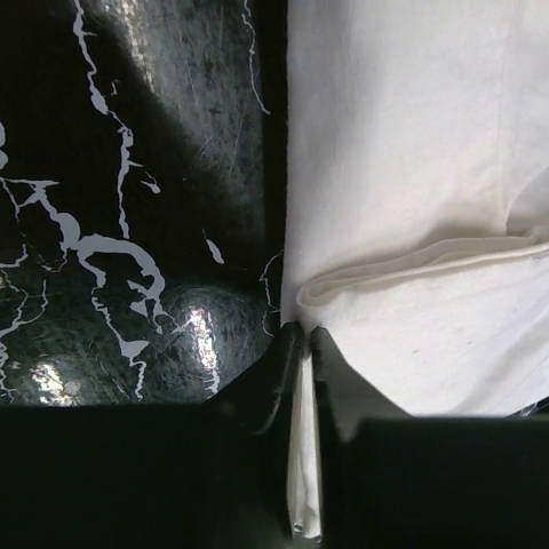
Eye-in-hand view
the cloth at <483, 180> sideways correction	Right by 63 mm.
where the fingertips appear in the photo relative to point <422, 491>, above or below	Above.
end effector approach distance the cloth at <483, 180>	49 mm.
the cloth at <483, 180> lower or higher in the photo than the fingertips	Higher.
